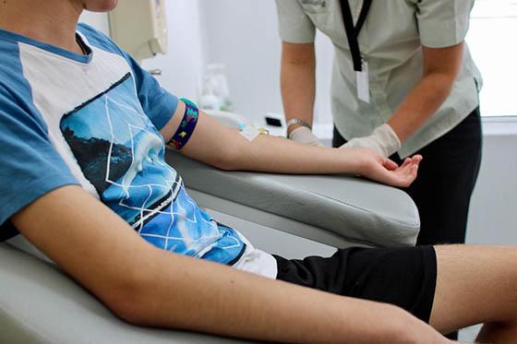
(1) Tell me how far it is between the chair armrest at (x=314, y=201) and the white latex glove at (x=378, y=141). No need to be exact. Tell me briefly.
Solution: Looks like 32 cm.
